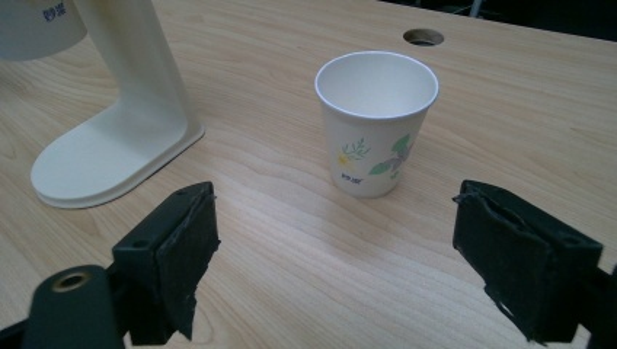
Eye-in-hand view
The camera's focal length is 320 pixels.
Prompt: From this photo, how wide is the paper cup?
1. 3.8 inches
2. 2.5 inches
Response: 2. 2.5 inches

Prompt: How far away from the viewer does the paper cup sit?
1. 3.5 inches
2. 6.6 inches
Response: 2. 6.6 inches

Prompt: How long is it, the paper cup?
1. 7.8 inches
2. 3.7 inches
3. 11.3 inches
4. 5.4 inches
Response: 2. 3.7 inches

